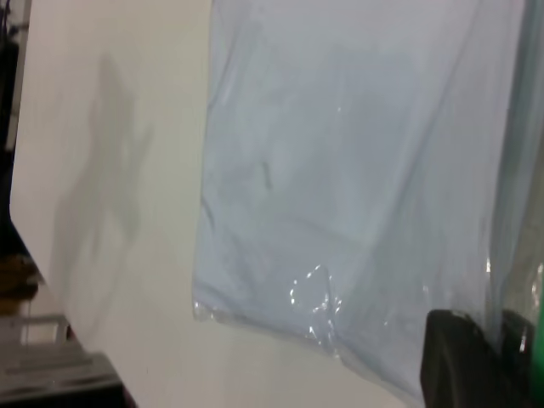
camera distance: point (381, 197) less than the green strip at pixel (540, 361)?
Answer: Nope.
